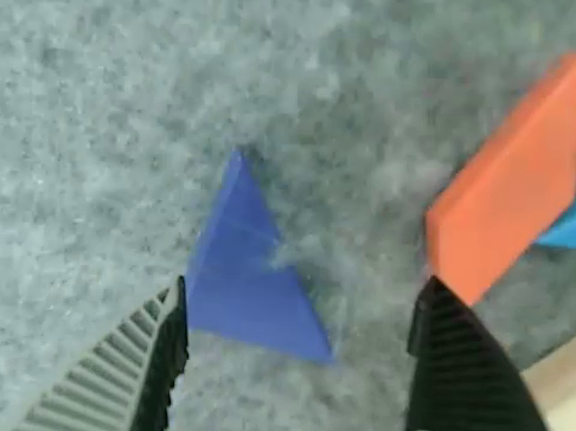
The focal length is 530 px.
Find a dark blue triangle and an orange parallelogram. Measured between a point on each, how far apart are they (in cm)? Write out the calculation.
Dark blue triangle: at (247, 276), depth: about 14.5 cm
Orange parallelogram: at (512, 179), depth: about 12.9 cm
Offset in the image plane: about 6.8 cm
Depth offset = 14.5 - 12.9 = 1.6 cm
Total distance = sqrt(offset in the image plane^2 + depth offset^2) = sqrt(6.8^2 + 1.6^2) = 7.0 cm
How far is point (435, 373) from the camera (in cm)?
9.2
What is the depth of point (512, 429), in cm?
8.0
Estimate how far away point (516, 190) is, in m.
0.130
